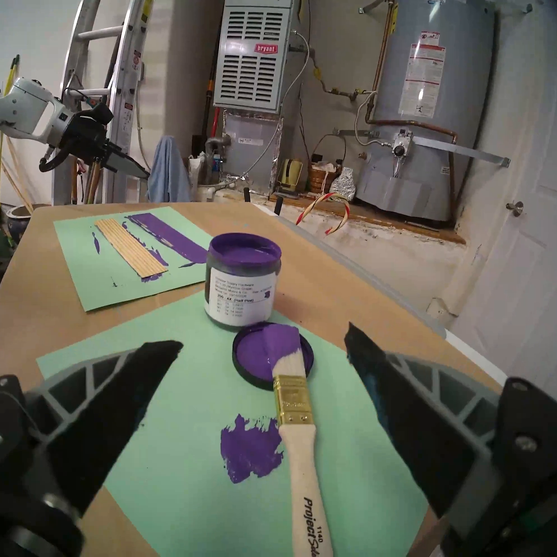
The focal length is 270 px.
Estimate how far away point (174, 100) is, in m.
1.475
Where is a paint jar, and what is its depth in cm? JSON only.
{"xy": [241, 294], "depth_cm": 24.5}
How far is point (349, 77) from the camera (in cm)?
172.2
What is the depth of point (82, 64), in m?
1.215
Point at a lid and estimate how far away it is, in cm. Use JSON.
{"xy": [248, 345], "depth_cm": 24.7}
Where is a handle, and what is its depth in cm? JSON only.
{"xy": [310, 532], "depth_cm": 12.0}
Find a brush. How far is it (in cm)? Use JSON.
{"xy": [283, 349], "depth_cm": 22.5}
